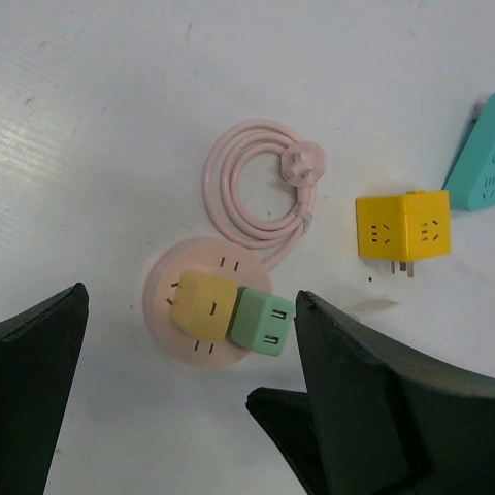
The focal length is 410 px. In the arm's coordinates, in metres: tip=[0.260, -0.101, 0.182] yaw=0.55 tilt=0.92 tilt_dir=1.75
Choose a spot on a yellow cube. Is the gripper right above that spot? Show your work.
Yellow cube: at (204, 298)
Going straight down, the gripper lands at: (104, 264)
Error right in the picture ~ 0.050 m
Error up in the picture ~ -0.019 m
Picture right, in the arm's axes = (cos(yaw), sin(yaw)) = (cos(0.55), sin(0.55)) = (0.853, 0.523)
Picture up, in the arm's axes = (-sin(yaw), cos(yaw)) = (-0.523, 0.853)
Move = error right * picture right + error up * picture up = 0.050 * (0.853, 0.523) + (-0.019) * (-0.523, 0.853) = (0.053, 0.010) m
Goal = tip + move = (0.260, -0.101) + (0.053, 0.010) = (0.313, -0.091) m
Distance to move = sqrt(0.053**2 + 0.010**2) = 0.054 m
Lined up (within 0.02 m)? 0.054 >= 0.02, so no
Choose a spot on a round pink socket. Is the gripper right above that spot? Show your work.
Round pink socket: at (216, 257)
Going straight down, the gripper lands at: (104, 264)
Error right in the picture ~ 0.077 m
Error up in the picture ~ 0.005 m
Picture right, in the arm's axes = (cos(yaw), sin(yaw)) = (cos(0.55), sin(0.55)) = (0.853, 0.523)
Picture up, in the arm's axes = (-sin(yaw), cos(yaw)) = (-0.523, 0.853)
Move = error right * picture right + error up * picture up = 0.077 * (0.853, 0.523) + 0.005 * (-0.523, 0.853) = (0.063, 0.045) m
Goal = tip + move = (0.260, -0.101) + (0.063, 0.045) = (0.323, -0.056) m
Distance to move = sqrt(0.063**2 + 0.045**2) = 0.077 m
Lined up (within 0.02 m)? 0.077 >= 0.02, so no
